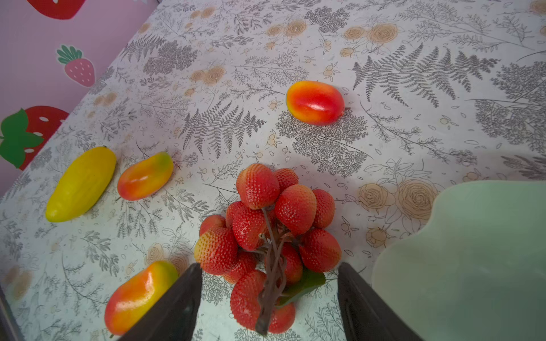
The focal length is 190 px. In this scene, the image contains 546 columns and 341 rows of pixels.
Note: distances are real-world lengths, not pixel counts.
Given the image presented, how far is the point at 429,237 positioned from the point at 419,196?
83mm

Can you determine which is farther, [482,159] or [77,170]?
[77,170]

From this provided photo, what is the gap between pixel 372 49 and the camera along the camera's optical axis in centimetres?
28.3

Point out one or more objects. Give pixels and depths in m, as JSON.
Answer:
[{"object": "yellow mango", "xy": [81, 182], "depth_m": 0.297}, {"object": "pale green fruit bowl", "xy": [478, 253], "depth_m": 0.152}]

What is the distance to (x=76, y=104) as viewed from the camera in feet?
1.75

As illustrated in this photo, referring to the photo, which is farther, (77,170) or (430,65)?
(77,170)

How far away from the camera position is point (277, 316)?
0.16 m

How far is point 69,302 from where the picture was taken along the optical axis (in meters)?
0.27

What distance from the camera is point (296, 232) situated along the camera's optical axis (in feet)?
0.54

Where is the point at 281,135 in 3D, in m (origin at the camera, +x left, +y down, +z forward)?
(-0.016, -0.040, 0.273)

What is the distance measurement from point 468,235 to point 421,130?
0.12 meters

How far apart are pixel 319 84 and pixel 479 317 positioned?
0.25 m

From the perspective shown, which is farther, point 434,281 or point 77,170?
point 77,170

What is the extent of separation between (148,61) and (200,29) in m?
0.15

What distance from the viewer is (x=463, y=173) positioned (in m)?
0.19

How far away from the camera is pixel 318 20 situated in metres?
0.34

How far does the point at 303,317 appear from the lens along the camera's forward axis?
0.18m

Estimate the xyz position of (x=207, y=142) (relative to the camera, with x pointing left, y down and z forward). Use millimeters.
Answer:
(100, -35, 309)
